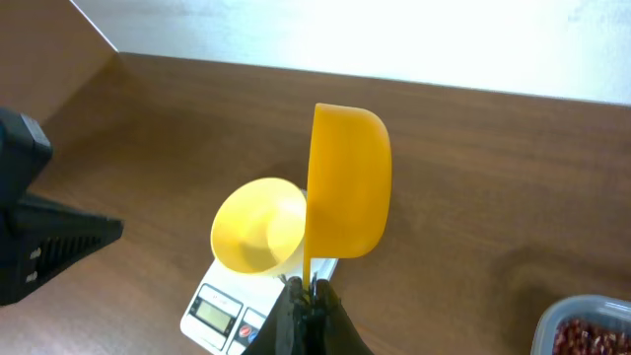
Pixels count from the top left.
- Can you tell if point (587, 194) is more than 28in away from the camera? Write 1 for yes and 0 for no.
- 0
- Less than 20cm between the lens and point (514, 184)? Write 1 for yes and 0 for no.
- 0
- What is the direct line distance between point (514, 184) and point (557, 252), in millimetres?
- Close to 90mm.
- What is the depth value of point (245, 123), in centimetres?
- Around 59.9cm.
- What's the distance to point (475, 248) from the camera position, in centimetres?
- It's about 36.5cm away.
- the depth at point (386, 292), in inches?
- Somewhere near 14.3in.
